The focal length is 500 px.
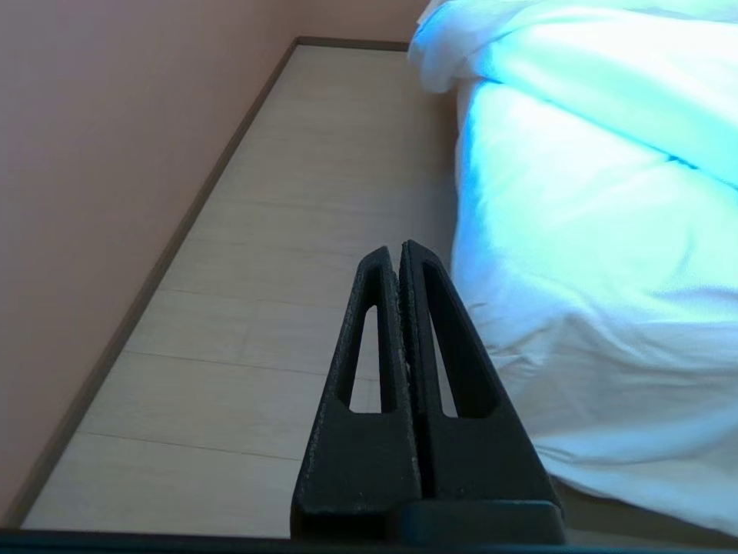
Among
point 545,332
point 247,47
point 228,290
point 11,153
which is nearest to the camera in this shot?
point 545,332

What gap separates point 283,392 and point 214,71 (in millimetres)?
973

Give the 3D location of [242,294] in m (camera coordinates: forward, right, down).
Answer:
(1.195, -0.303, 0.042)

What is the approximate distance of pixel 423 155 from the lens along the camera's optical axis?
170.8 centimetres

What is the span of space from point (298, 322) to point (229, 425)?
0.286 metres

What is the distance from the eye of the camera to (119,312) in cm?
105.9

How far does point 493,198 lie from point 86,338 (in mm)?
800

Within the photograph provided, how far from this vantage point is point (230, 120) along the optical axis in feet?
5.270

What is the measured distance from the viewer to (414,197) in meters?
1.533

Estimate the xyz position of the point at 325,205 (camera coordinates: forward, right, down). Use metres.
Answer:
(1.479, -0.128, -0.208)

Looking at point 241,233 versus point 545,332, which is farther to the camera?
point 241,233

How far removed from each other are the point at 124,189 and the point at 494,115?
2.461 ft

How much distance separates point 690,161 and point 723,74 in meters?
0.104

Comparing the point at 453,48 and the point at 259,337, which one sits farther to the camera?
the point at 259,337

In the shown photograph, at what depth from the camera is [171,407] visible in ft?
3.163

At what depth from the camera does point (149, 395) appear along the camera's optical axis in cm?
98.1

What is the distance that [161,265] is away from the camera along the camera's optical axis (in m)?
1.210

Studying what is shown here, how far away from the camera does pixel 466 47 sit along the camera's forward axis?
869 millimetres

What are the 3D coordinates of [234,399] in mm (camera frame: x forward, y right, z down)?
(983, -267, 243)

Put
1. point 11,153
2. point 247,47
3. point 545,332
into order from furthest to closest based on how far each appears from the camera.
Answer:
point 247,47
point 11,153
point 545,332

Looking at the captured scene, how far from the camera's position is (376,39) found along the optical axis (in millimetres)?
2413

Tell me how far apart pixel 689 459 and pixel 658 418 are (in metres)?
0.065

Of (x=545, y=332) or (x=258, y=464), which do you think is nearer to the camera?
(x=545, y=332)
